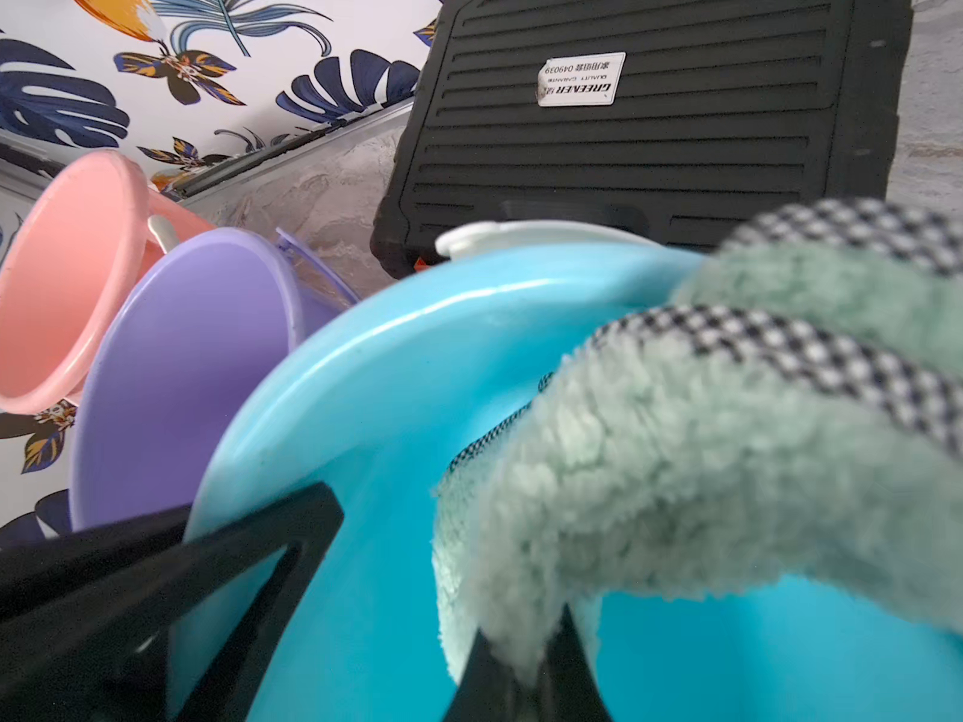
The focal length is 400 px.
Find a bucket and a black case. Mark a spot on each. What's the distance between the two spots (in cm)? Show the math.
Bucket: at (83, 251), depth ≈ 40.6 cm
Black case: at (749, 121), depth ≈ 25.5 cm
Gap in the image plane ≈ 59.1 cm
Depth gap = 40.6 - 25.5 = 15.1 cm
Total distance = sqrt(gap in the image plane^2 + depth gap^2) = sqrt(59.1^2 + 15.1^2) = 61.0 cm
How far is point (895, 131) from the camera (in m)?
0.228
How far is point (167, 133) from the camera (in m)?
0.558
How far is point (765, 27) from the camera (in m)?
0.266
